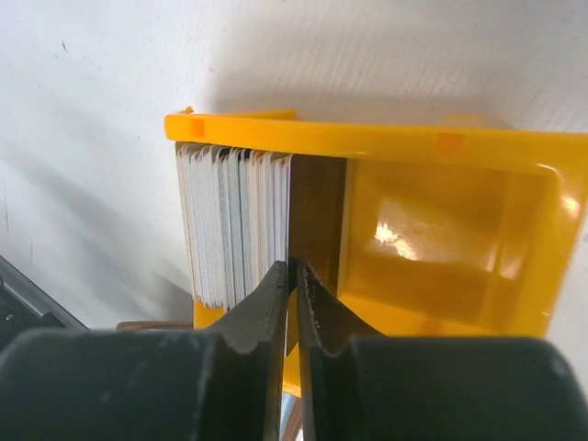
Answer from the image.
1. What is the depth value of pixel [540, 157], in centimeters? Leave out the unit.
9.7
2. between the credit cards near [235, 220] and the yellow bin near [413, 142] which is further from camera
credit cards
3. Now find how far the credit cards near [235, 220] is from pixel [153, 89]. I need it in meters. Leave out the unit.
0.136
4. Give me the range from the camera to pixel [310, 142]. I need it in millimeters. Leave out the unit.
121
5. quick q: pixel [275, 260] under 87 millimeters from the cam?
no
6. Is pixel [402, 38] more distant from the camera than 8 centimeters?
yes
